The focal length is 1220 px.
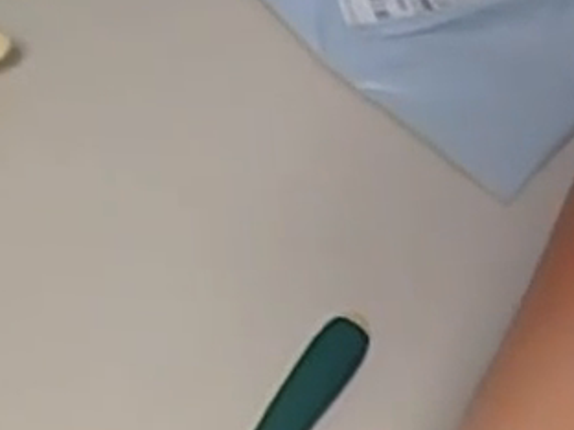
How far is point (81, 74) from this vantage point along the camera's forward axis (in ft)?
2.349

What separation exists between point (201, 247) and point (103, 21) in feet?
0.485

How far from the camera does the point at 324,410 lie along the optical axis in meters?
0.583

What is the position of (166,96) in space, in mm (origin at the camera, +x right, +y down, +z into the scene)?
(-71, -70, 717)

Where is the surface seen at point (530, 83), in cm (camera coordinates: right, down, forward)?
(13.6, -7.4, 69.3)

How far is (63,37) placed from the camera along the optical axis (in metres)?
0.719

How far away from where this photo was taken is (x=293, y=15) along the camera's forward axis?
72.3 centimetres

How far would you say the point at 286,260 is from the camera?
715 mm

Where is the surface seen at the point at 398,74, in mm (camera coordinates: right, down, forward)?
(63, -80, 701)

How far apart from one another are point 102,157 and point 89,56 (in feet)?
0.200

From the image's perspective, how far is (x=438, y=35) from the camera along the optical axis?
2.322ft

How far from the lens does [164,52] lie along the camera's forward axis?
0.722m

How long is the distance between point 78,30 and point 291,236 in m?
0.177

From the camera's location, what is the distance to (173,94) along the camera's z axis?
0.717 metres

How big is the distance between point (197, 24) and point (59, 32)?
3.26 inches

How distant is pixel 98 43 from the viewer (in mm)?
721

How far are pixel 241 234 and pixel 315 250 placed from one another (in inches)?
1.74
